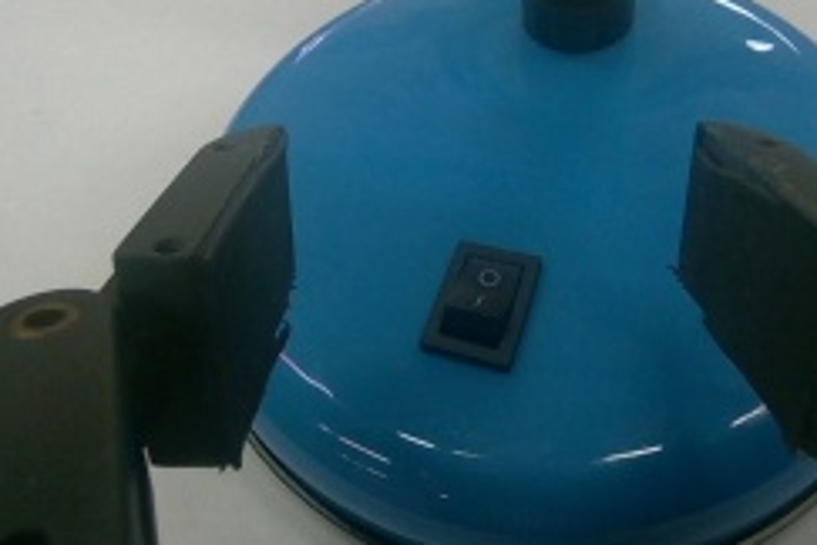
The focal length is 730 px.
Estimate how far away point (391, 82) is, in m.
0.158
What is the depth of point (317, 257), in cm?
13.3
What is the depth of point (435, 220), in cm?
13.4
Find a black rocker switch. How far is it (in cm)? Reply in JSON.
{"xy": [489, 284], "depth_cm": 12.2}
